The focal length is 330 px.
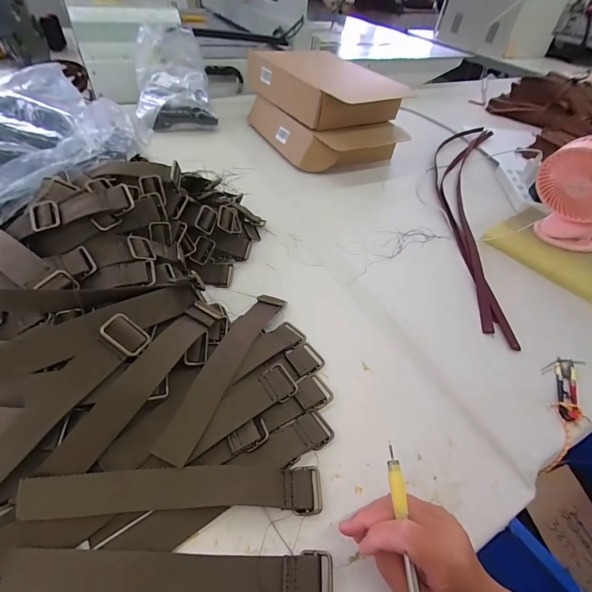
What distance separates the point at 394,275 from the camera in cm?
55.9

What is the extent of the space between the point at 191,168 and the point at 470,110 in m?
0.980

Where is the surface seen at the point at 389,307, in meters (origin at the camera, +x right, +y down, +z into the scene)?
(0.142, 0.018, 0.505)

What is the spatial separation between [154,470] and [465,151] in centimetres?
99.4

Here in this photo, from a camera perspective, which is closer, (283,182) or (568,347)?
(568,347)

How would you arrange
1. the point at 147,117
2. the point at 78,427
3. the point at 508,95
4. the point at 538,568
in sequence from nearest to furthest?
the point at 78,427
the point at 538,568
the point at 147,117
the point at 508,95

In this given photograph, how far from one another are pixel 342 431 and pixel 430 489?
0.346ft

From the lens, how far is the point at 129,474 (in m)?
0.321

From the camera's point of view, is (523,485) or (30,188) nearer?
(523,485)

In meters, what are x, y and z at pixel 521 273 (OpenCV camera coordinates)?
(0.372, -0.036, 0.547)

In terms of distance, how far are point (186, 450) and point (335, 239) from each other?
42.2 centimetres

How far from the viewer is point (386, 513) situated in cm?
27.9

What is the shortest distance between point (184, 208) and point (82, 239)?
0.143m

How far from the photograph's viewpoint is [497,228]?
662 millimetres

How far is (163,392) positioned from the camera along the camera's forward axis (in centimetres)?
35.1

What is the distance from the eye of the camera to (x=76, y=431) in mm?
315

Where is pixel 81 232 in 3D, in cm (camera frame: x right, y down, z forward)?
(-26.8, -7.9, 41.5)

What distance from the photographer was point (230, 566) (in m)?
0.295

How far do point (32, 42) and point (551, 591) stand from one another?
2238 millimetres

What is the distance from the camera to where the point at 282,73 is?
777mm

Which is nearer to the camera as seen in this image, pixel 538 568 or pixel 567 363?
pixel 567 363

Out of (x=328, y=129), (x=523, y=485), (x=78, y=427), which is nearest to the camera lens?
(x=78, y=427)

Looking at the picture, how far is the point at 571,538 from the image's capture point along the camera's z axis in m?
0.888
